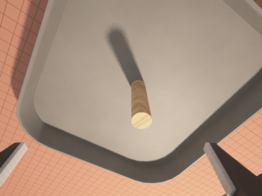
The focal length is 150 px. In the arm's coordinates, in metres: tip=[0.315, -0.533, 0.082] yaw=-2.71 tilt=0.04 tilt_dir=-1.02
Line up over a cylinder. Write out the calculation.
Cylinder: at (140, 105)
Going straight down, the gripper lands at: (123, 73)
Error right in the image ≈ 0.018 m
Error up in the image ≈ -0.009 m
Image right, in the arm's axes = (cos(yaw), sin(yaw)) = (cos(-2.71), sin(-2.71)) = (-0.908, -0.418)
Image up, in the arm's axes = (-sin(yaw), cos(yaw)) = (0.418, -0.908)
Move = error right * image right + error up * image up = 0.018 * (-0.908, -0.418) + (-0.009) * (0.418, -0.908) = (-0.020, 0.001) m
Target = tip + move = (0.315, -0.533) + (-0.020, 0.001) = (0.295, -0.532) m
Length of the move = sqrt((-0.020)^2 + 0.001^2) = 0.02002 m
Lined up already (within 0.02 m)? 0.02002 >= 0.02, so no
